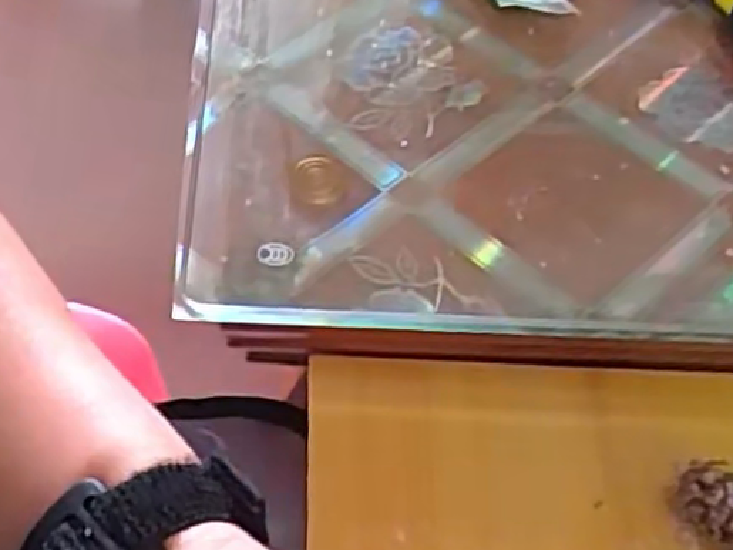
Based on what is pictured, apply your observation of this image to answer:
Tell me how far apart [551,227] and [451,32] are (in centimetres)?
10.2

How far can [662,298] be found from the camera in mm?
355

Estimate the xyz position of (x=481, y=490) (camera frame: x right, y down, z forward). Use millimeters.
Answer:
(38, 73, 344)

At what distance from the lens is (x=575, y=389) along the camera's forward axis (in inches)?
14.48

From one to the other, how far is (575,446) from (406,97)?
148 mm

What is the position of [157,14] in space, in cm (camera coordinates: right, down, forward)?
(-26.5, -33.0, 114.6)

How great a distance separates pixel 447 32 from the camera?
40.3cm

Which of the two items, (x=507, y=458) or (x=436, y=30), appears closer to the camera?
(x=507, y=458)

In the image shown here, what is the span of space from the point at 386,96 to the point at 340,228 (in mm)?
68

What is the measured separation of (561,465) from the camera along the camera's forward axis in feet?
1.157

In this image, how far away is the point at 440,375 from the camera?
0.365m

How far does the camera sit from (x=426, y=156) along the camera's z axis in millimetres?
373

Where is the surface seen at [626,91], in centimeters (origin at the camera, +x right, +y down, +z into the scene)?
(10.5, -7.5, 39.5)

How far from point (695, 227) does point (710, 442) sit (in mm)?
76

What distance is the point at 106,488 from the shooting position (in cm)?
24.7

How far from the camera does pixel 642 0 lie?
423mm

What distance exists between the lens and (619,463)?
1.163 ft

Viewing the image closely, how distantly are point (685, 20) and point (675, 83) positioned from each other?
1.67 inches

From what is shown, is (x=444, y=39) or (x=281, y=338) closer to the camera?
(x=281, y=338)
